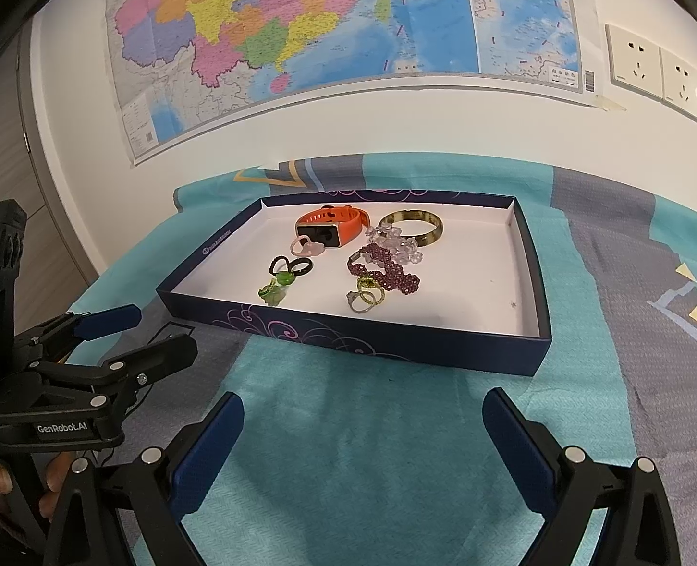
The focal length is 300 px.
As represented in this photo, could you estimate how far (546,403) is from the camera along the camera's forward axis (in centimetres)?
11.9

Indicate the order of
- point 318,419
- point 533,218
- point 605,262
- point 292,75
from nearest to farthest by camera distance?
point 318,419
point 605,262
point 533,218
point 292,75

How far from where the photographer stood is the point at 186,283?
0.254 metres

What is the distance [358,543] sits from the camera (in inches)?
3.46

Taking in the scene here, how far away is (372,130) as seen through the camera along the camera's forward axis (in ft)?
1.208

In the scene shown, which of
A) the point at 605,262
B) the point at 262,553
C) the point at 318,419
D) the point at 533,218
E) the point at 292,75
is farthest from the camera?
the point at 292,75

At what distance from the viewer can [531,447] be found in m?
0.062

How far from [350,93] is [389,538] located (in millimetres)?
448

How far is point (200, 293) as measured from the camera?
258 millimetres

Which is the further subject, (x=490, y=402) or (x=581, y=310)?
(x=581, y=310)

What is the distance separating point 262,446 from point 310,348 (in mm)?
70

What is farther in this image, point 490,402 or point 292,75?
point 292,75

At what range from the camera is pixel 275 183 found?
1.491 feet

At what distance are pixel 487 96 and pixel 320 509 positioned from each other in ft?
1.381

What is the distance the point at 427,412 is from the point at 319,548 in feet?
0.284

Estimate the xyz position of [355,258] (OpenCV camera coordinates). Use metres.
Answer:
(0.006, -0.020, 0.250)

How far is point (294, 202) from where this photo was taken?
341 mm

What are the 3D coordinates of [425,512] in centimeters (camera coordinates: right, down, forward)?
(3.2, 9.7, 9.4)

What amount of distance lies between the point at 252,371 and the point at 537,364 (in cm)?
17.0

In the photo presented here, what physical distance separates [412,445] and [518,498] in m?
0.059

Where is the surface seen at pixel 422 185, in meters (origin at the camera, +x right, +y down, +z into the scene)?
(0.096, -0.131, 0.365)

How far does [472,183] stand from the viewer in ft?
1.107

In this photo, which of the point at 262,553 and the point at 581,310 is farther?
the point at 581,310
